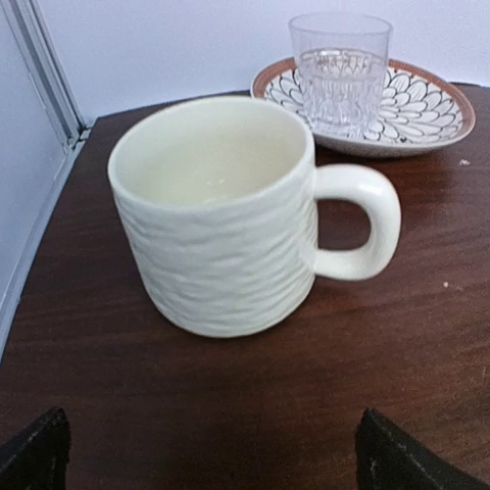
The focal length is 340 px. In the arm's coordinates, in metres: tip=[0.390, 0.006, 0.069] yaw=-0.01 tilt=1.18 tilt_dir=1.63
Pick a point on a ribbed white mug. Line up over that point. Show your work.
Ribbed white mug: pixel (217, 184)
Spot straight below the gripper: (234, 460)
Error right in the image ≈ 0.001 m
Error up in the image ≈ 0.133 m
Image right, in the arm's axes = (cos(yaw), sin(yaw)) = (cos(-0.01), sin(-0.01)) = (1.000, -0.010)
Image up, in the arm's axes = (-sin(yaw), cos(yaw)) = (0.010, 1.000)
Move = error right × image right + error up × image up = 0.001 × (1.000, -0.010) + 0.133 × (0.010, 1.000) = (0.002, 0.133) m
Goal = tip + move = (0.390, 0.006) + (0.002, 0.133) = (0.392, 0.139) m
Length of the move = √(0.002² + 0.133²) = 0.133 m
Already lined up (within 0.02 m)? 0.133 ≥ 0.02, so no
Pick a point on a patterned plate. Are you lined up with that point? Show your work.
Patterned plate: pixel (427, 114)
Spot straight below the gripper: (234, 460)
Error right in the image ≈ 0.201 m
Error up in the image ≈ 0.257 m
Image right, in the arm's axes = (cos(yaw), sin(yaw)) = (cos(-0.01), sin(-0.01)) = (1.000, -0.010)
Image up, in the arm's axes = (-sin(yaw), cos(yaw)) = (0.010, 1.000)
Move = error right × image right + error up × image up = 0.201 × (1.000, -0.010) + 0.257 × (0.010, 1.000) = (0.204, 0.255) m
Goal = tip + move = (0.390, 0.006) + (0.204, 0.255) = (0.594, 0.261) m
Length of the move = √(0.204² + 0.255²) = 0.327 m
Lined up (within 0.02 m)? 0.327 ≥ 0.02, so no
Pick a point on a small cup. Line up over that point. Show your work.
Small cup: pixel (340, 46)
Spot straight below the gripper: (234, 460)
Error right in the image ≈ 0.097 m
Error up in the image ≈ 0.221 m
Image right, in the arm's axes = (cos(yaw), sin(yaw)) = (cos(-0.01), sin(-0.01)) = (1.000, -0.010)
Image up, in the arm's axes = (-sin(yaw), cos(yaw)) = (0.010, 1.000)
Move = error right × image right + error up × image up = 0.097 × (1.000, -0.010) + 0.221 × (0.010, 1.000) = (0.099, 0.220) m
Goal = tip + move = (0.390, 0.006) + (0.099, 0.220) = (0.489, 0.226) m
Length of the move = √(0.099² + 0.220²) = 0.241 m
Already lined up (within 0.02 m)? 0.241 ≥ 0.02, so no
